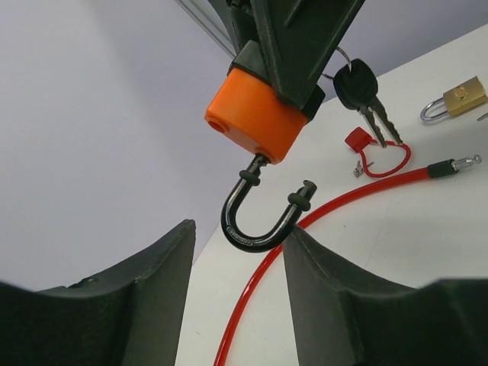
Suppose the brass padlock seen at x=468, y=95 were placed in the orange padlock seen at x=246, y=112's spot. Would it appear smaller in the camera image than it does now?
no
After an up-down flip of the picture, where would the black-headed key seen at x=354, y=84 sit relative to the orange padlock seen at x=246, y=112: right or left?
right
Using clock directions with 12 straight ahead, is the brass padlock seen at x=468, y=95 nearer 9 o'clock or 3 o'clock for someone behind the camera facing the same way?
3 o'clock
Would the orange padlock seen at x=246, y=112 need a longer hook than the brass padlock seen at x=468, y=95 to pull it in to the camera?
no
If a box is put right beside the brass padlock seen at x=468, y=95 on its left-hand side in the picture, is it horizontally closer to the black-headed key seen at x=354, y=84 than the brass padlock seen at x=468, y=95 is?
yes
